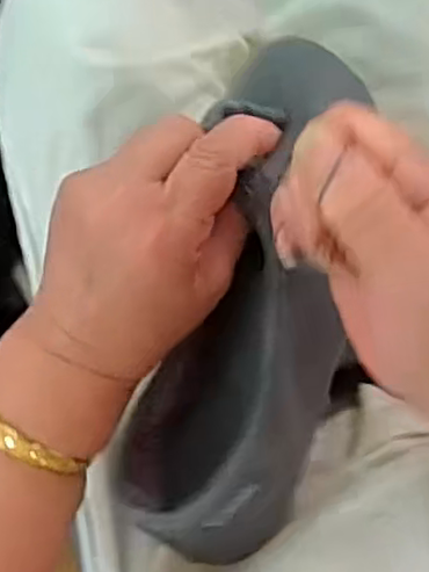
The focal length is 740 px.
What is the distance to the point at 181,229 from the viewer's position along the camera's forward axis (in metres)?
0.292

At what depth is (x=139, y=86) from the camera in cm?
39.8

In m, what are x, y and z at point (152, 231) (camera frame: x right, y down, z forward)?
(-0.023, -0.022, 0.289)

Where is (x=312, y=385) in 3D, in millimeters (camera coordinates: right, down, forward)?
(46, 44, 346)

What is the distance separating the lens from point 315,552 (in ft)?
1.055

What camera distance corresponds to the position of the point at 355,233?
0.225 metres

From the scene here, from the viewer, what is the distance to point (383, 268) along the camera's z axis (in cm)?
22.6

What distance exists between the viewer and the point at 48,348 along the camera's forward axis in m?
0.324

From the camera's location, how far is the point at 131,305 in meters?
0.298

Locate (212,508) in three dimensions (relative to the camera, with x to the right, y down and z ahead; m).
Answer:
(0.001, 0.087, 0.321)

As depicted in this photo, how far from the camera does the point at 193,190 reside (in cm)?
29.2

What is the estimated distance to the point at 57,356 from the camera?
0.322 m

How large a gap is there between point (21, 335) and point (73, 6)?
0.194 meters
